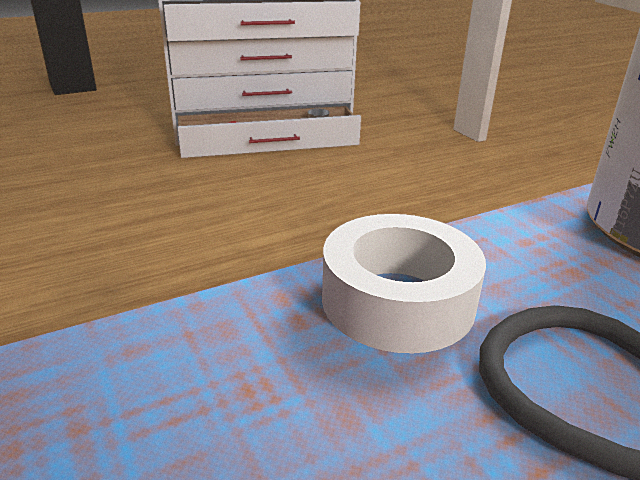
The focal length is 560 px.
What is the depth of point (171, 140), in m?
1.941
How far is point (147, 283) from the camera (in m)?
1.228
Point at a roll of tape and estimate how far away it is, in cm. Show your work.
Position in the image: (398, 303)
Opposite edges: (323, 281), (481, 286)
Size in pixels = √((481 - 323)² + (286 - 281)²) = 158 px
Real size ≈ 4.7 cm
Distance from the camera = focal length × real size / size in pixels = 560 × 4.7 / 158 = 16.7 cm
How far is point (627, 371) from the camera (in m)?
0.161
